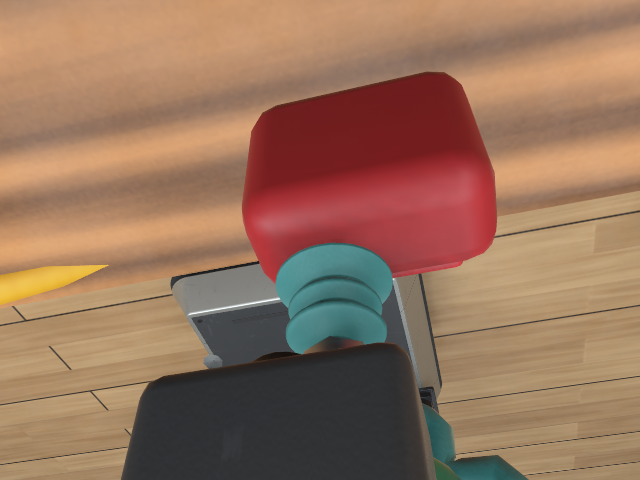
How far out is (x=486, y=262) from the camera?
55.48 inches

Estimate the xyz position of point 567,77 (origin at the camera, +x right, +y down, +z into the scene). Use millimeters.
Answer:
(88, -57, 214)

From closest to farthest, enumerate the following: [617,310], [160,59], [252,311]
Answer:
[160,59], [252,311], [617,310]

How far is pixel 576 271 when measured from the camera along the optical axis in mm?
1433

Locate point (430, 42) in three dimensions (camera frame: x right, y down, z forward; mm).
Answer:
(37, -67, 205)

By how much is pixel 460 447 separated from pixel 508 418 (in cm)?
21.8

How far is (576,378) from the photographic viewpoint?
68.53 inches

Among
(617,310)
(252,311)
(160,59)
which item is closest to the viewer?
(160,59)

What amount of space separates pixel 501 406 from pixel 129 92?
1824mm

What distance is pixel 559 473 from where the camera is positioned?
7.048 ft

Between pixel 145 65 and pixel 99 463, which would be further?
pixel 99 463

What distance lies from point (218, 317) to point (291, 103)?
1034 millimetres

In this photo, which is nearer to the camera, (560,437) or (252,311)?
(252,311)

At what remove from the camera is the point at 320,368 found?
0.214 ft

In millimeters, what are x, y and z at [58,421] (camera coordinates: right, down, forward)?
(-807, 560, 1870)

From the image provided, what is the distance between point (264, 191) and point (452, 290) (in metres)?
1.401

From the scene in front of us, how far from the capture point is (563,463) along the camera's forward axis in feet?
6.879

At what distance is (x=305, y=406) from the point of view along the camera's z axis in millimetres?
62

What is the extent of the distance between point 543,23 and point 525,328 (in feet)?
4.873

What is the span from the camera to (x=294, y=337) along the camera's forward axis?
4.66 inches

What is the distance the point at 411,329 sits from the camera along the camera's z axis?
3.906ft

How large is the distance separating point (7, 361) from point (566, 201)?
1.730 metres

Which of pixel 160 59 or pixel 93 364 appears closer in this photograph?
pixel 160 59
